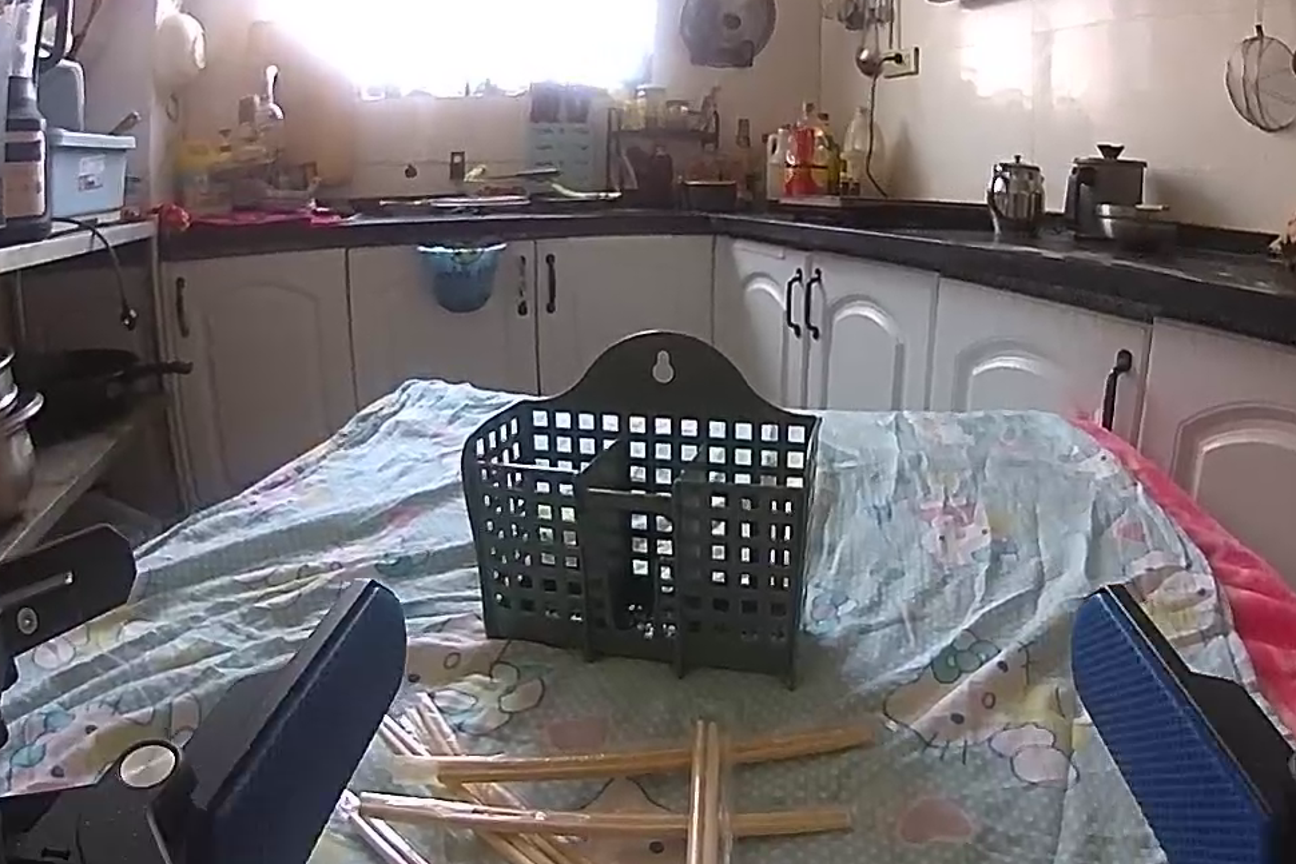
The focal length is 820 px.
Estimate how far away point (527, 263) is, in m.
1.715
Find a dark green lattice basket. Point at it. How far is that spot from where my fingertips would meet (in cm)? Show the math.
Where the fingertips would meet: pixel (747, 592), depth ≈ 12.9 cm
Dark green lattice basket: pixel (648, 525), depth ≈ 40.3 cm
Forward = object depth - fingertip depth = 40.3 - 12.9 = 27.4 cm
Right of the fingertips ≈ -4.7 cm
Down from the fingertips ≈ 4.3 cm
Straight-line distance = √(forward² + right² + down²) = √(27.4² + (-4.7)² + 4.3²) = 28.1 cm
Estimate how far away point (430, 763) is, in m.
0.290
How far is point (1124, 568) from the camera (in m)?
0.489
